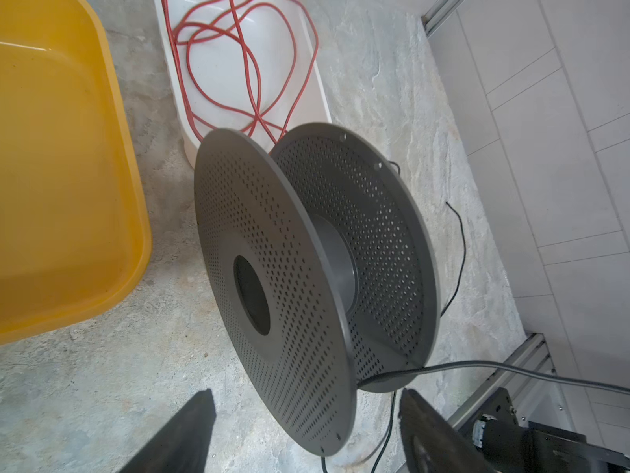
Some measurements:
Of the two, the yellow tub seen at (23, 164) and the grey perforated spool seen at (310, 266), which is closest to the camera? The grey perforated spool is closer.
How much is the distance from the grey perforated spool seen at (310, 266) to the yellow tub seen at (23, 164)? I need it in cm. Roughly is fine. 26 centimetres
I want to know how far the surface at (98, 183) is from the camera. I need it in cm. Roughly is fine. Approximately 23 centimetres.
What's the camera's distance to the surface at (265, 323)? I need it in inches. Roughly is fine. The surface at (265, 323) sits about 7 inches away.
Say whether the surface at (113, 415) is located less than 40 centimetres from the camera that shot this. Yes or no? yes
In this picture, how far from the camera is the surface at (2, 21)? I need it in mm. Approximately 208 millimetres.
